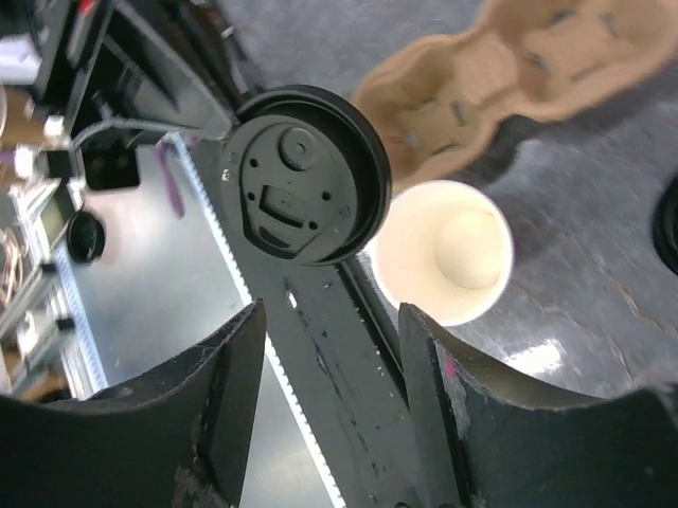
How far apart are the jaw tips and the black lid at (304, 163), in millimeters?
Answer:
The fingertips are 70 millimeters from the black lid at (304, 163).
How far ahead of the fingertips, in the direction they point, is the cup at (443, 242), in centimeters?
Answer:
Still 14.9 centimeters.
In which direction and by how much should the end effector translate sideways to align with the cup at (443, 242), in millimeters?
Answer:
From here, 91 millimeters to the right.
